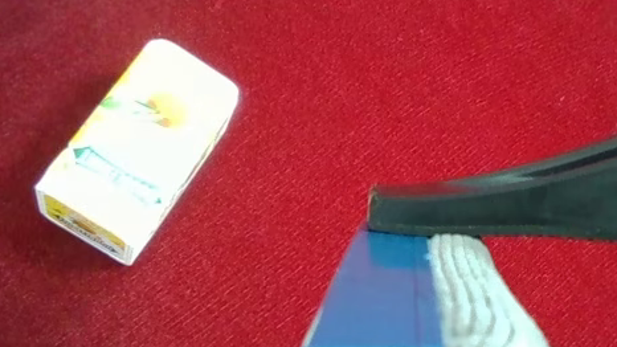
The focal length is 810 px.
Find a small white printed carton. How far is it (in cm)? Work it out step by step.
Pixel: (141, 146)
Edge pixels: (76, 236), (199, 59)
Size in the image = sqrt((199 - 76)^2 + (236 - 59)^2) = 216 px
Physical size: about 8.6 cm
Distance = focal length * physical size / size in the image = 810 * 8.6 / 216 = 32.2 cm
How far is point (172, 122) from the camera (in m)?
0.316
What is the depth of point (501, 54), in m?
0.433
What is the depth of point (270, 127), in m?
0.376
